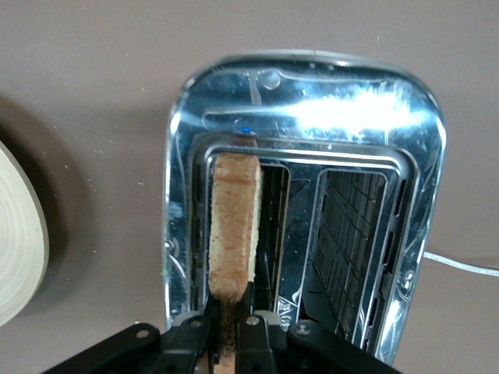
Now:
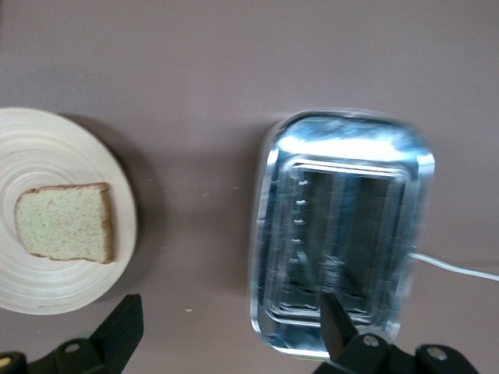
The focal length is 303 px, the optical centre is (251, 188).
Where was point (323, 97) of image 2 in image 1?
[293, 42]
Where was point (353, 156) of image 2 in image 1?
[312, 134]
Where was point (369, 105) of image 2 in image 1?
[358, 52]
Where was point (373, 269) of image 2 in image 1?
[352, 302]
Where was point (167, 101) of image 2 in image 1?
[74, 57]
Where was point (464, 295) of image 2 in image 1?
[477, 298]
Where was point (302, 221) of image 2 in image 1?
hidden
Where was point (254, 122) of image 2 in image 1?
hidden
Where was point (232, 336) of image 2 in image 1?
hidden
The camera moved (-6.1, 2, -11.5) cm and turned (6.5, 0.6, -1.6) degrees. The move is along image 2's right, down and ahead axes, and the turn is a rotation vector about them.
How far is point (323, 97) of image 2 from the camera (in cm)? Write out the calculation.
Match in image 1: (293, 42)
Lens distortion: small
With the camera's turn undone = (293, 42) rotated by (-6.5, -0.6, 1.6) degrees = (291, 84)
Disparity in x = 291 - 323 = -32 px
Pixels from centre = 291 - 251 = 40 px
Depth = (focal length * move right - pixels from centre * move ahead) / disparity = (303 * (-6.1) - 40 * (-11.5)) / (-32) = (-1848.3 - (-460)) / (-32) = -1388.3 / (-32) = 43.4 cm
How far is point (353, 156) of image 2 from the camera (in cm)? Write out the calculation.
Match in image 1: (312, 134)
Lens distortion: small
With the camera's turn undone = (312, 134) rotated by (-6.5, -0.6, 1.6) degrees = (309, 171)
Disparity in x = 309 - 353 = -44 px
Pixels from centre = 309 - 251 = 58 px
Depth = (focal length * move right - pixels from centre * move ahead) / disparity = (303 * (-6.1) - 58 * (-11.5)) / (-44) = (-1848.3 - (-667)) / (-44) = -1181.3 / (-44) = 26.8 cm
